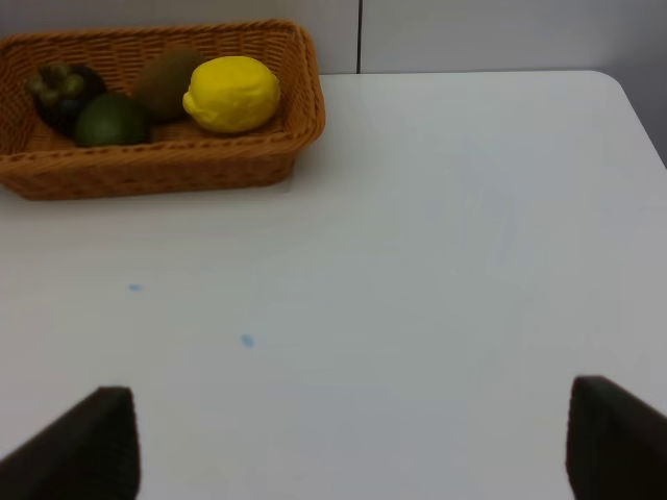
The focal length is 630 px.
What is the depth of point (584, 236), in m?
0.512
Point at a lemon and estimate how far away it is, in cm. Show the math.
Position in the image: (232, 96)
Endpoints: (186, 94), (279, 94)
Size in pixels = 279 - 186 = 93 px
Real size: about 8.3 cm
Distance from the camera = focal length * real size / size in pixels = 630 * 8.3 / 93 = 56.2 cm
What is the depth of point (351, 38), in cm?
63.7
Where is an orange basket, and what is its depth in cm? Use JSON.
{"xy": [186, 158], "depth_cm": 48.1}
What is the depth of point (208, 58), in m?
0.612
